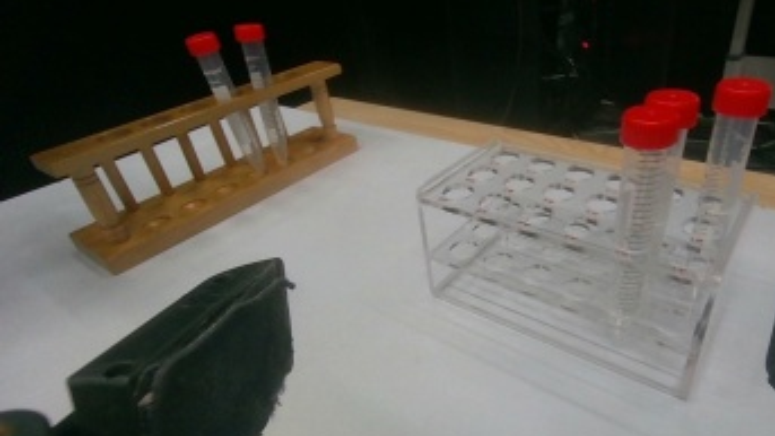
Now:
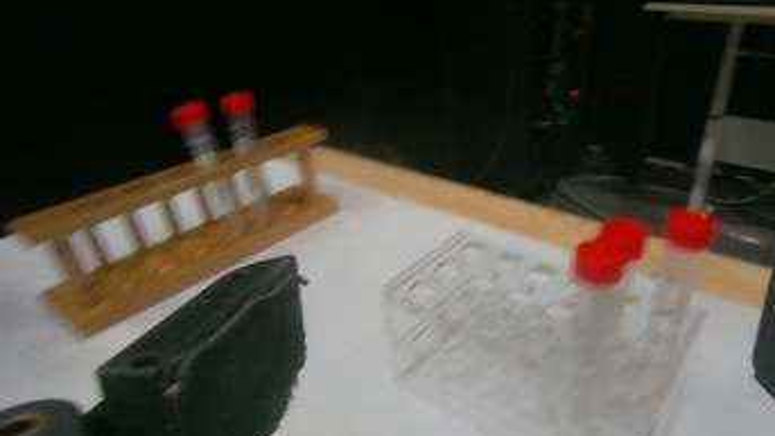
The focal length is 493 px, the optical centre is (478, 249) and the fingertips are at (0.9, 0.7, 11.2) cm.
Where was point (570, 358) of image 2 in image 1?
[619, 240]
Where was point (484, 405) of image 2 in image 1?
[527, 305]
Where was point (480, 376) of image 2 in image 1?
[521, 276]
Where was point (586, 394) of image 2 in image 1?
[635, 282]
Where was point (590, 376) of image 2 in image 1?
[639, 261]
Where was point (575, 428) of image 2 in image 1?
[624, 318]
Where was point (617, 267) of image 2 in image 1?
[671, 129]
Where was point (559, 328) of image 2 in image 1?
[602, 220]
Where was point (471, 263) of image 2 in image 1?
[505, 165]
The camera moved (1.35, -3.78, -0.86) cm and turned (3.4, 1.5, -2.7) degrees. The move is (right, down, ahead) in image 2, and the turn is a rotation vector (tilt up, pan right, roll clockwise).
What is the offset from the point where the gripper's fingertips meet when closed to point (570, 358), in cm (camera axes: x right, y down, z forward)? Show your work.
Same point in image 1: (619, 240)
Lens distortion: small
Corrected for the turn = (619, 240) rotated by (-3.4, -1.5, 2.7) degrees = (605, 276)
Shift in y = 276 - 358 = -82 px
Pixels from centre = 276 - 249 = 27 px
Depth = (focal length * move down - pixels from centre * move ahead) / shift = (493 * (-3.78) - 27 * (-0.86)) / (-82) = (-1863.54 - (-23.22)) / (-82) = -1840.32 / (-82) = 22.4 cm
Right of the camera = (x - centre x) * depth / focal length = (570 - 478) * 22.4 / 493 = 4.2 cm
Down from the camera = (y - centre y) * depth / focal length = (358 - 249) * 22.4 / 493 = 5.0 cm
Offset = (right, down, depth) - fingertips = (4.2, 5.0, 22.4) - (0.9, 0.7, 11.2) = (3.3, 4.3, 11.2) cm
Between the fingers? no
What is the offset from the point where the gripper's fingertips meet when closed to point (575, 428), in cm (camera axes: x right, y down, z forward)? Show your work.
Same point in image 1: (624, 318)
Lens distortion: small
Corrected for the turn = (624, 318) rotated by (-3.4, -1.5, 2.7) degrees = (607, 354)
Shift in y = 354 - 428 = -74 px
Pixels from centre = 354 - 249 = 105 px
Depth = (focal length * move down - pixels from centre * move ahead) / shift = (493 * (-3.78) - 105 * (-0.86)) / (-74) = (-1863.54 - (-90.3)) / (-74) = -1773.24 / (-74) = 24.0 cm
Right of the camera = (x - centre x) * depth / focal length = (575 - 478) * 24.0 / 493 = 4.7 cm
Down from the camera = (y - centre y) * depth / focal length = (428 - 249) * 24.0 / 493 = 8.7 cm
Offset = (right, down, depth) - fingertips = (4.7, 8.7, 24.0) - (0.9, 0.7, 11.2) = (3.8, 8.0, 12.8) cm
Between the fingers? no
